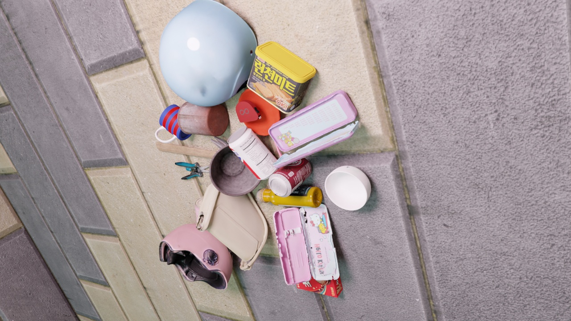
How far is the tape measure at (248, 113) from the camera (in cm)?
98.7
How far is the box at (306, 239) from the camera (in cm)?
107.4
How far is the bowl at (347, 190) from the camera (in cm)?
94.8
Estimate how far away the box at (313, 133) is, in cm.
89.8
